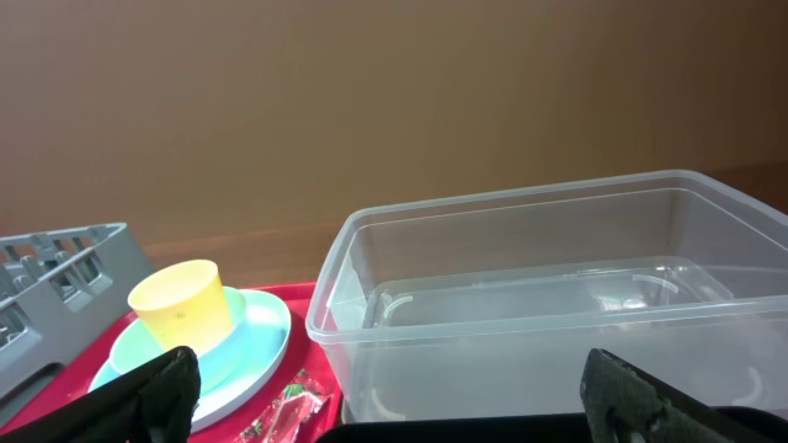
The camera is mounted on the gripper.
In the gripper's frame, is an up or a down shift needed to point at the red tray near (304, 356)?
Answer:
The gripper should go down.
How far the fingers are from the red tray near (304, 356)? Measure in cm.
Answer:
The gap is 30 cm.
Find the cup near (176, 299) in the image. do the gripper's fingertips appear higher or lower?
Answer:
In the image, the gripper's fingertips appear lower than the cup near (176, 299).
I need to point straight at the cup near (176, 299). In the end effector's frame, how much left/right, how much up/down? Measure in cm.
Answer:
It's 18 cm left and 13 cm down in the gripper's frame.
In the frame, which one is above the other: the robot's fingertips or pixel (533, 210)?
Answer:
Pixel (533, 210) appears above the robot's fingertips in the frame.
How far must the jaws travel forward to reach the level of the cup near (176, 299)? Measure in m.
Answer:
Close to 0.20 m.
